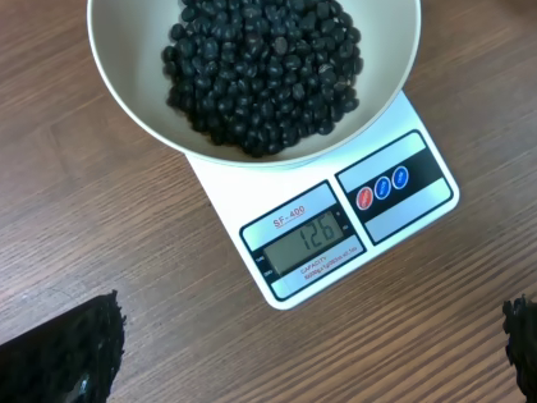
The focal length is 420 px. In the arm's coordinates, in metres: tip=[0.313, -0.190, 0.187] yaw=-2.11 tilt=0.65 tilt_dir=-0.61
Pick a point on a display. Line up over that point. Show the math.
Display: pixel (307, 239)
Spot straight below the gripper: (308, 276)
Error right in the picture ≈ -0.001 m
Error up in the picture ≈ 0.023 m
Picture right, in the arm's axes = (cos(yaw), sin(yaw)) = (cos(-2.11), sin(-2.11)) = (-0.513, -0.858)
Picture up, in the arm's axes = (-sin(yaw), cos(yaw)) = (0.858, -0.513)
Move = error right * picture right + error up * picture up = -0.001 * (-0.513, -0.858) + 0.023 * (0.858, -0.513) = (0.020, -0.011) m
Target = tip + move = (0.313, -0.190) + (0.020, -0.011) = (0.333, -0.201) m
Length of the move = sqrt(0.020^2 + (-0.011)^2) = 0.023 m
Lined up before moving (within 0.02 m)? 0.023 >= 0.02, so no
